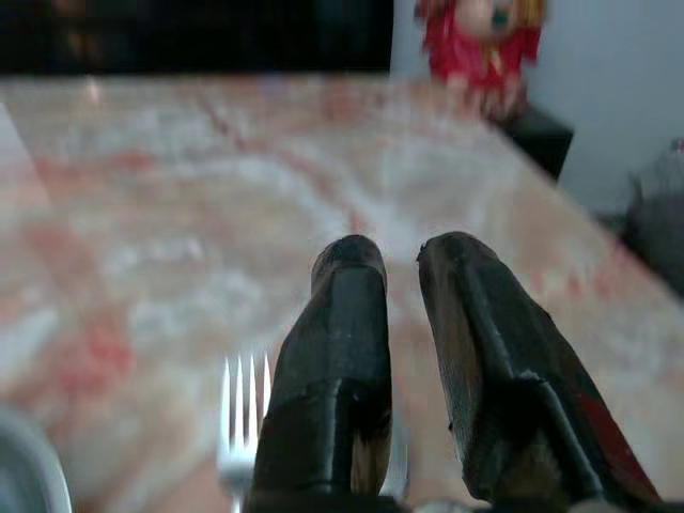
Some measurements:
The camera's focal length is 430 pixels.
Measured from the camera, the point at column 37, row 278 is 0.280 meters away.
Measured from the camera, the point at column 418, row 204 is 0.380 meters away.
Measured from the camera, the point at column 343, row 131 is 0.529 meters away.
